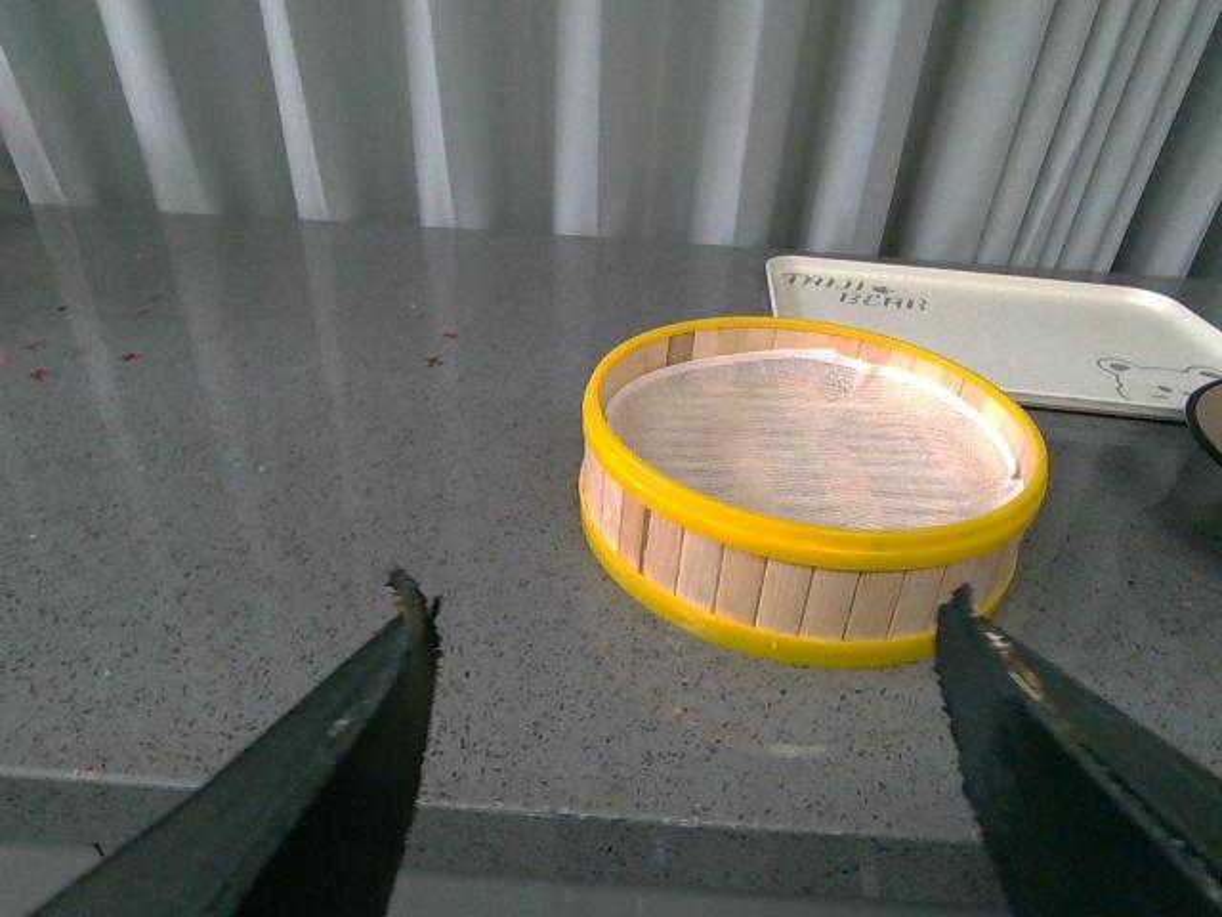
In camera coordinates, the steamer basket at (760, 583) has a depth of 295 mm.
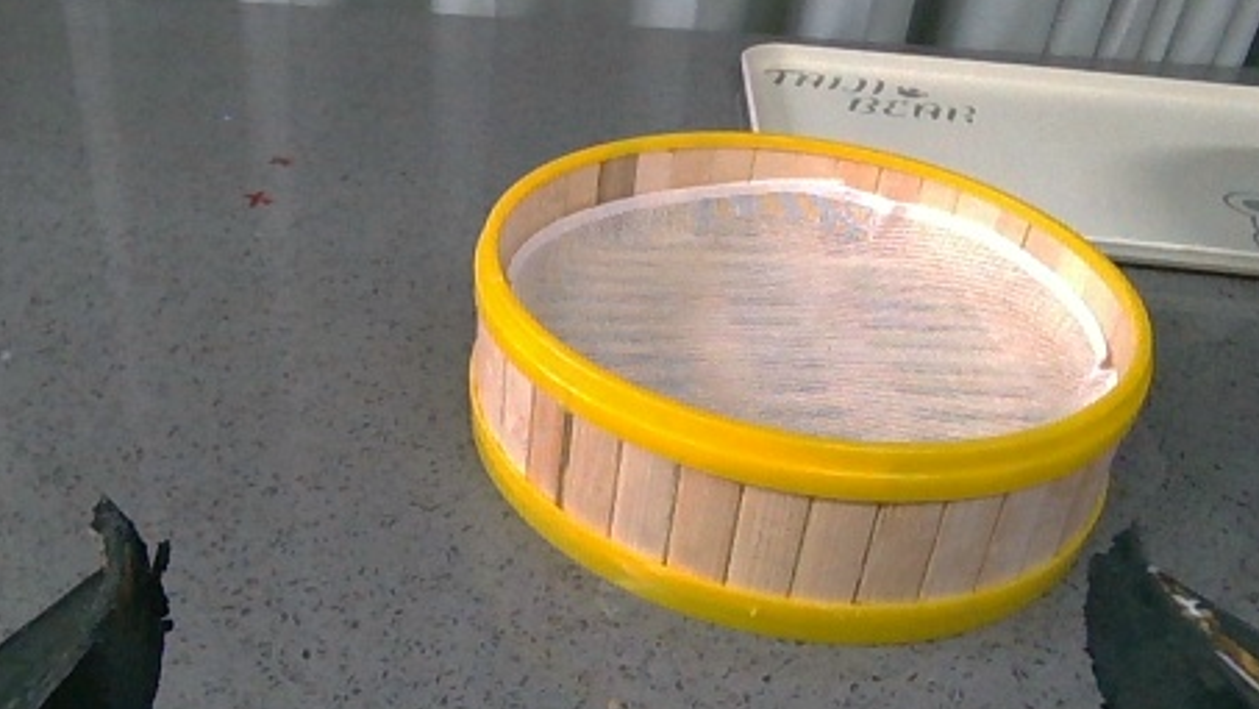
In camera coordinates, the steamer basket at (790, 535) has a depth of 292 mm.
